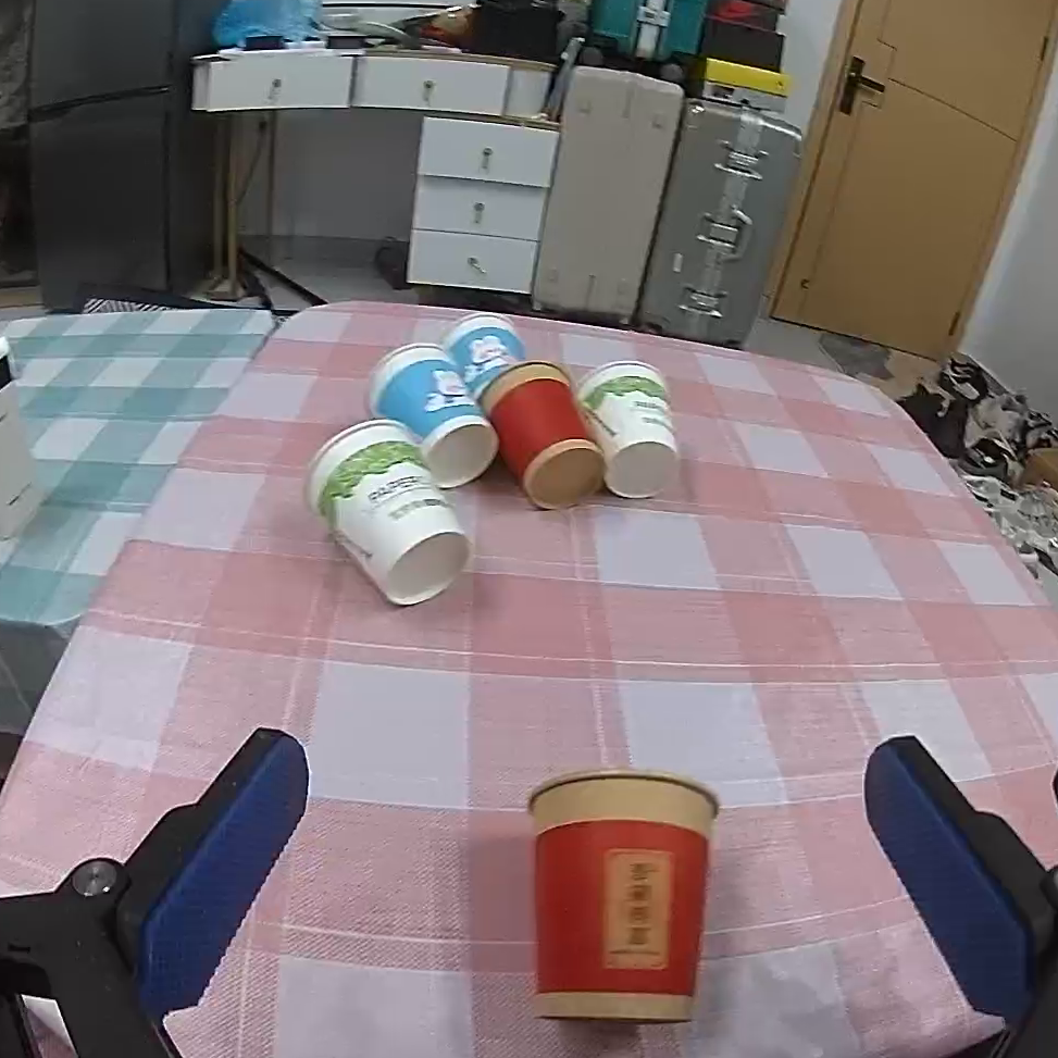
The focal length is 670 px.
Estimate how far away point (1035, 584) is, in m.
0.50
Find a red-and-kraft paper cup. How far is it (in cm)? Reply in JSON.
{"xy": [622, 844], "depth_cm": 20.4}
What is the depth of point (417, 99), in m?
1.39
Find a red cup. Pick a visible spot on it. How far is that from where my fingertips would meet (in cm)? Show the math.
Where the fingertips would meet: pixel (582, 716), depth ≈ 13.1 cm
Red cup: pixel (549, 450), depth ≈ 41.4 cm
Ahead = object depth - fingertip depth = 41.4 - 13.1 = 28.3 cm
Right of the fingertips ≈ -2.1 cm
Down from the fingertips ≈ -9.2 cm
Straight-line distance = √(ahead² + right² + down²) = √(28.3² + (-2.1)² + (-9.2)²) = 29.8 cm
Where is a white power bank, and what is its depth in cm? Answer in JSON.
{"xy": [12, 481], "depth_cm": 41.5}
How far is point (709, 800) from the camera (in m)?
0.23
